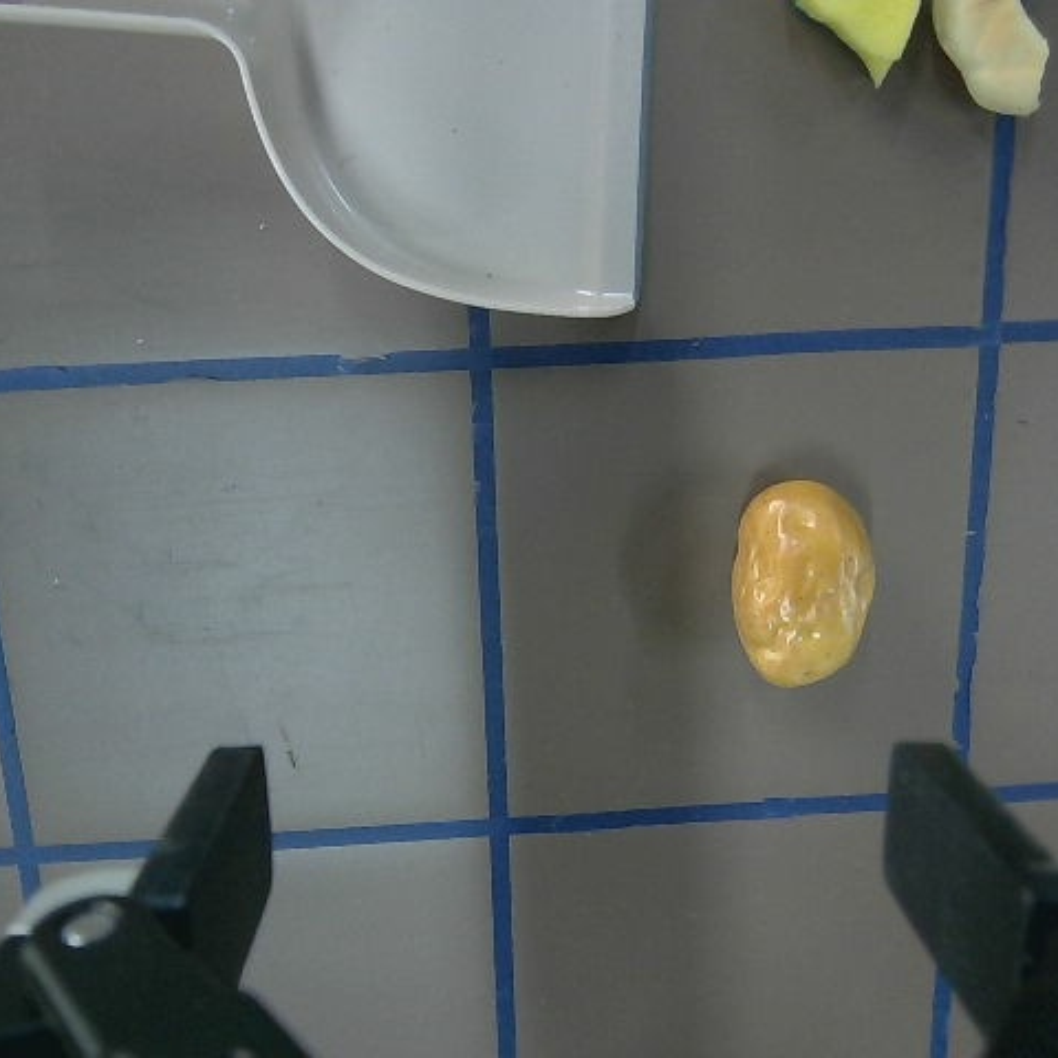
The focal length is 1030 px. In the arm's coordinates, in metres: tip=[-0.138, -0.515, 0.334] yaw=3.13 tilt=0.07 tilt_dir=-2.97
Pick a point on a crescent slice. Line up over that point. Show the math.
Crescent slice: at (997, 49)
Where the gripper would land: (496, 471)
Error right in the picture ≈ 0.214 m
Error up in the picture ≈ 0.179 m
Picture right, in the arm's axes = (cos(yaw), sin(yaw)) = (cos(3.13), sin(3.13)) = (-1.000, 0.012)
Picture up, in the arm's axes = (-sin(yaw), cos(yaw)) = (-0.012, -1.000)
Move = error right × picture right + error up × picture up = 0.214 × (-1.000, 0.012) + 0.179 × (-0.012, -1.000) = (-0.216, -0.176) m
Target = tip + move = (-0.138, -0.515) + (-0.216, -0.176) = (-0.354, -0.691) m
Length of the move = √((-0.216)² + (-0.176)²) = 0.279 m
Lined up before moving (within 0.02 m)? 0.279 ≥ 0.02, so no
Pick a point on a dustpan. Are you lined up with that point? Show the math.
Dustpan: at (441, 155)
Where the gripper would land: (496, 471)
Error right in the picture ≈ -0.022 m
Error up in the picture ≈ 0.142 m
Picture right, in the arm's axes = (cos(yaw), sin(yaw)) = (cos(3.13), sin(3.13)) = (-1.000, 0.012)
Picture up, in the arm's axes = (-sin(yaw), cos(yaw)) = (-0.012, -1.000)
Move = error right × picture right + error up × picture up = -0.022 × (-1.000, 0.012) + 0.142 × (-0.012, -1.000) = (0.020, -0.142) m
Target = tip + move = (-0.138, -0.515) + (0.020, -0.142) = (-0.118, -0.657) m
Length of the move = √(0.020² + (-0.142)²) = 0.143 m
Lined up (within 0.02 m)? 0.143 ≥ 0.02, so no
